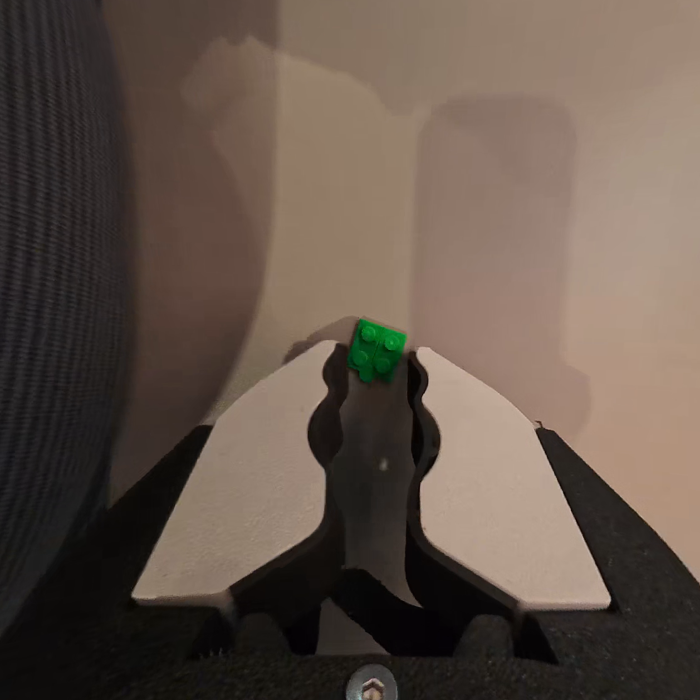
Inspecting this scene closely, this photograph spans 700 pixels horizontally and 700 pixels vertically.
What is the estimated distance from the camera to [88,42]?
14.2cm

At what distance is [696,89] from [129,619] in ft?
0.645

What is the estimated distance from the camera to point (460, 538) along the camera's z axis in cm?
6.8

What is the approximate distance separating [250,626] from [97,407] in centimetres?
10.3

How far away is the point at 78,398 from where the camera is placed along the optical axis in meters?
0.129

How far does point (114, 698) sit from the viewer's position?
1.99 inches

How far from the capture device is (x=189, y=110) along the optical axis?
0.156 metres

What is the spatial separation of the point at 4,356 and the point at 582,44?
18.2 centimetres

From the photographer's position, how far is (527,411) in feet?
0.469

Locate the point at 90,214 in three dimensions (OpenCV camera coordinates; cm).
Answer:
(-7.0, -3.6, 13.2)

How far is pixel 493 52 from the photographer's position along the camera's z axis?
14.6cm

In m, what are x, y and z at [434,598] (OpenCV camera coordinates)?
(0.014, 0.041, 0.069)

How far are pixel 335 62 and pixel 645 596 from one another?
0.533ft

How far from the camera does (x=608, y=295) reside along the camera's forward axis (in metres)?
0.141

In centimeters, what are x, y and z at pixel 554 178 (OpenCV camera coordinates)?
(6.6, -5.3, 14.3)

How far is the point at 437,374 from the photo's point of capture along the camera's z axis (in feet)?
0.360

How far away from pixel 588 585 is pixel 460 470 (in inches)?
1.08

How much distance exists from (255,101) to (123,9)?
0.051 m
